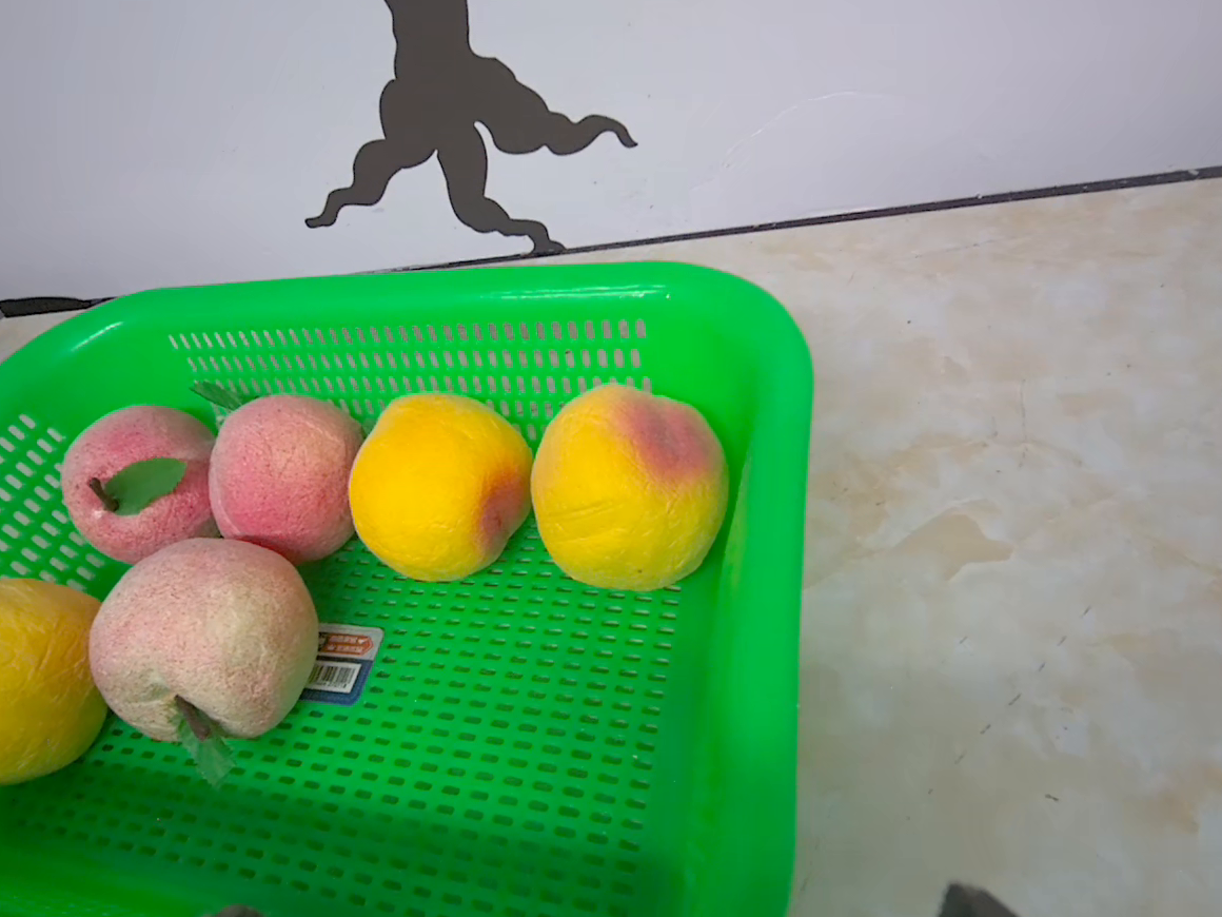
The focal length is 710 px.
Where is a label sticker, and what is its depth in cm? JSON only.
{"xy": [347, 647], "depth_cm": 32.0}
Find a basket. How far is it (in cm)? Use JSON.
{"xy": [501, 840], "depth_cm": 25.7}
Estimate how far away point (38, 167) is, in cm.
53.8
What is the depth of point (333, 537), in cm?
32.8
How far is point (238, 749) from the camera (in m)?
0.30
